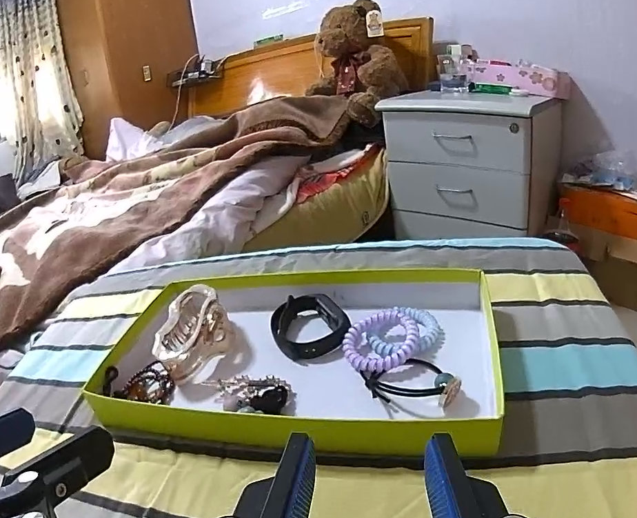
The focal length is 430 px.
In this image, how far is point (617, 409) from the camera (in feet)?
0.651

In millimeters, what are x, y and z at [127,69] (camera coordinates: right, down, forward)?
(-1011, -1038, 1932)

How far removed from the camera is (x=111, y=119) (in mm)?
1987

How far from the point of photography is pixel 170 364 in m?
0.275

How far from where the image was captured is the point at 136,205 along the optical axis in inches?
40.92

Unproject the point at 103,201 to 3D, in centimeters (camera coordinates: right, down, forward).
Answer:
(-67.0, -20.3, 120.2)

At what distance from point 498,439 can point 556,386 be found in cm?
7.2

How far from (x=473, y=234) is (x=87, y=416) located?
0.972 m

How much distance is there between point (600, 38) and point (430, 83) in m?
0.577

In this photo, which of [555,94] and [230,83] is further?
[230,83]

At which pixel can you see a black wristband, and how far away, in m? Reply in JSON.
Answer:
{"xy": [308, 326], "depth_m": 0.332}

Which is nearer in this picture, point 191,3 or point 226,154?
point 226,154

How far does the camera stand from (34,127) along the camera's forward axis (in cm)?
218.7

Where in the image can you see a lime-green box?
(313, 426)

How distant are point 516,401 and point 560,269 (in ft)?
0.593

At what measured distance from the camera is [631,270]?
0.955 metres

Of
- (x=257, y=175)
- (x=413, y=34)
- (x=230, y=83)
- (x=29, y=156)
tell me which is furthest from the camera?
(x=29, y=156)

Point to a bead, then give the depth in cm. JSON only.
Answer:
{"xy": [443, 381], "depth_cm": 23.8}

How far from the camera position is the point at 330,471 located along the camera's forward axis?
20.8 centimetres

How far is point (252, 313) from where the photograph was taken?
362 millimetres
